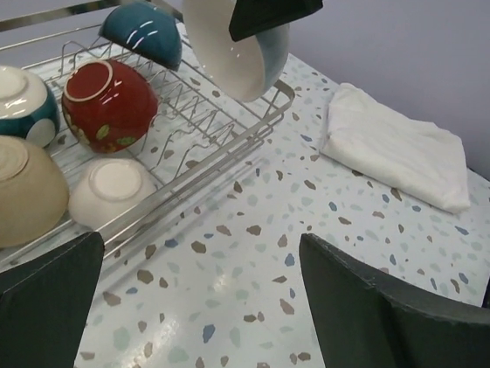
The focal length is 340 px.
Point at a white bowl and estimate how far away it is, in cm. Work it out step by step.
Location: (112, 185)
Edge pixels: (70, 213), (141, 165)
Apparent span = √((141 - 70)² + (213 - 165)²) = 86 px
Real span ≈ 8.9 cm
Distance from the camera = focal length × real span / apparent span = 340 × 8.9 / 86 = 35.2 cm
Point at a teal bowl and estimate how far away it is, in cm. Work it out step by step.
Location: (139, 26)
Edge pixels: (111, 13), (180, 46)
Apparent span = √((180 - 111)² + (46 - 13)²) = 76 px
Real span ≈ 10.1 cm
Distance from the camera = focal length × real span / apparent span = 340 × 10.1 / 76 = 45.2 cm
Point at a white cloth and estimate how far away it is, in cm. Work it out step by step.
Location: (415, 156)
Edge pixels: (328, 115), (466, 180)
Apparent span = √((466 - 328)² + (180 - 115)²) = 153 px
Real span ≈ 24.8 cm
Distance from the camera = focal length × real span / apparent span = 340 × 24.8 / 153 = 55.1 cm
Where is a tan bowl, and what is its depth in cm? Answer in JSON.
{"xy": [3, 191], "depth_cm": 29.9}
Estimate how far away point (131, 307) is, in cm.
34.4
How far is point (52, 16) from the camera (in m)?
0.45
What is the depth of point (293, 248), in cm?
43.0
